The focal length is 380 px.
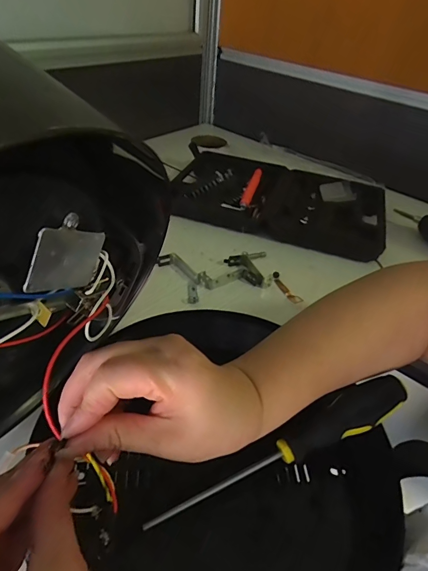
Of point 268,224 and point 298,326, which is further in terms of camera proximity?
point 268,224

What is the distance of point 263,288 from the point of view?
46.8 centimetres

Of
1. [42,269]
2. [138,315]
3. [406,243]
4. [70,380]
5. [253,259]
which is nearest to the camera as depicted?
[70,380]

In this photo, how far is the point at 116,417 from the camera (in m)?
0.200

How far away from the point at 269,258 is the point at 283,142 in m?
0.378

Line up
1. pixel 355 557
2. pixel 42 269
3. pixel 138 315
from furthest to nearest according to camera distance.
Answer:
pixel 138 315
pixel 355 557
pixel 42 269

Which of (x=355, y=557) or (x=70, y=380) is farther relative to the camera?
(x=355, y=557)

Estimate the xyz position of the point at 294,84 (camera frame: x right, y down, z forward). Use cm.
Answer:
(15.8, -39.3, 73.9)

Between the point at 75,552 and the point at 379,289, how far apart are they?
0.878 feet

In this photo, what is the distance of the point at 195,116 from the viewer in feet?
3.110

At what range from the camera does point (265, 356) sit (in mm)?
258

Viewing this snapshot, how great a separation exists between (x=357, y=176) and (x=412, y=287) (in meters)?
0.495

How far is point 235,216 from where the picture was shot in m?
0.560

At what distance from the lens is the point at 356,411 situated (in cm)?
27.9

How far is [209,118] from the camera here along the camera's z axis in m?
0.944

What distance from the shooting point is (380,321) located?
286 mm

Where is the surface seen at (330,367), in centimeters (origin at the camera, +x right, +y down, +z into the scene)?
(8.2, 5.8, 26.6)

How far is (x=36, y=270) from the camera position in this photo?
9.07 inches

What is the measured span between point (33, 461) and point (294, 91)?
782mm

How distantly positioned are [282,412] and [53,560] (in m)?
0.147

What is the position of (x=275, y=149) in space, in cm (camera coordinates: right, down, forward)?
(12.8, -28.6, 79.4)

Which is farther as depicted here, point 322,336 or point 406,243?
point 406,243

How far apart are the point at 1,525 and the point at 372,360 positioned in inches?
9.59
